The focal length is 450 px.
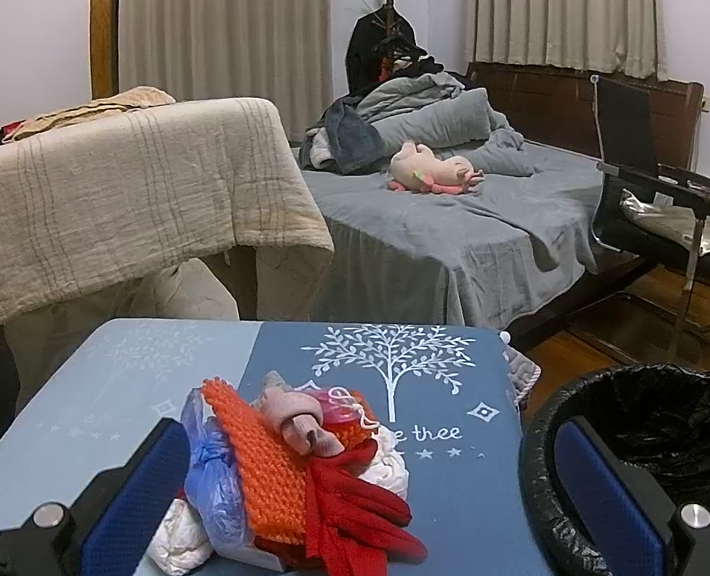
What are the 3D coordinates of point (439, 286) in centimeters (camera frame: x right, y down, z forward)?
(18.7, -0.4, 98.0)

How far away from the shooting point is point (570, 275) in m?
1.352

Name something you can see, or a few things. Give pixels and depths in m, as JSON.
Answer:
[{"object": "red glove", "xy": [362, 529], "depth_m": 0.282}, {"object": "knotted bluish plastic bag", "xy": [215, 478], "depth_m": 0.283}]

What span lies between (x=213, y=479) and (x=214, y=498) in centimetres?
1.4

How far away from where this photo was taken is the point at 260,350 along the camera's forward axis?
55.3cm

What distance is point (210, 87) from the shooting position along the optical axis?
2449 millimetres

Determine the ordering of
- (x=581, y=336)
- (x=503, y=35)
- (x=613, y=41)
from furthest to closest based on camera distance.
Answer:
(x=503, y=35), (x=613, y=41), (x=581, y=336)

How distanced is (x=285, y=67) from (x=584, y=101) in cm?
194.9

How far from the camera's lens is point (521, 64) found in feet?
8.755

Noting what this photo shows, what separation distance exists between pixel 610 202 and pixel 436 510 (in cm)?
134.9

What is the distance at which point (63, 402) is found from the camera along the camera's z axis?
17.66 inches

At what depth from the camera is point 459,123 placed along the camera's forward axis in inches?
67.37

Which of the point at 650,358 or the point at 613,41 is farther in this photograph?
the point at 613,41

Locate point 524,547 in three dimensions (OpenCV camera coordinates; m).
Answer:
(0.130, 0.201, 0.286)

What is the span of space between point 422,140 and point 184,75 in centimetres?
156.2

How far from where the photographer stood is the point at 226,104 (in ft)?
2.390

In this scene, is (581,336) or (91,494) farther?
(581,336)

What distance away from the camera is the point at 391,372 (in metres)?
0.507
